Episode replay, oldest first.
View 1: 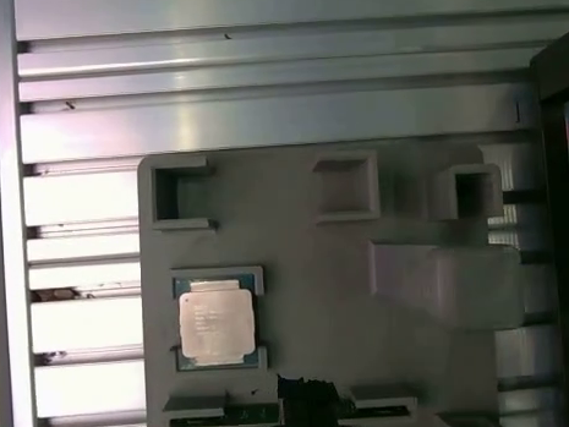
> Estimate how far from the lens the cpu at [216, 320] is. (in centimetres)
28.2 centimeters
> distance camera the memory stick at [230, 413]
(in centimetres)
28.4 centimeters
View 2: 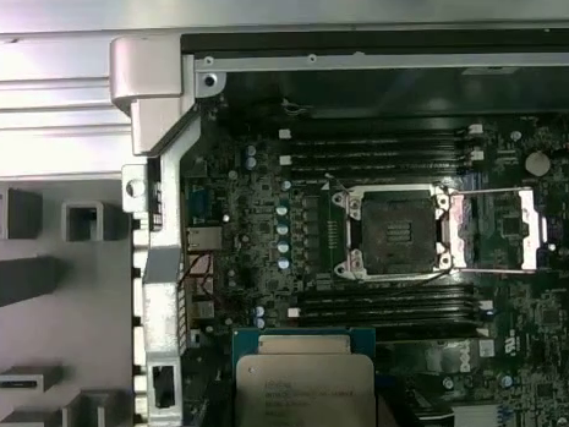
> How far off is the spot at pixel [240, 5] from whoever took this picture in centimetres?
40.6 centimeters
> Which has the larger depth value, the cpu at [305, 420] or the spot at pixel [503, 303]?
the spot at pixel [503, 303]
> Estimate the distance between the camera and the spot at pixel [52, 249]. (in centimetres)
38.7 centimeters
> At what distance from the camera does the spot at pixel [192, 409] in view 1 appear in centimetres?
27.3 centimeters
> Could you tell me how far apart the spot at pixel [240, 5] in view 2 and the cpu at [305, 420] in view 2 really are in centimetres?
35.3 centimeters
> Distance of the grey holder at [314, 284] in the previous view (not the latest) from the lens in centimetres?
30.0 centimeters
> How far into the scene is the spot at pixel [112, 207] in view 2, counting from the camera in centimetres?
39.0 centimeters
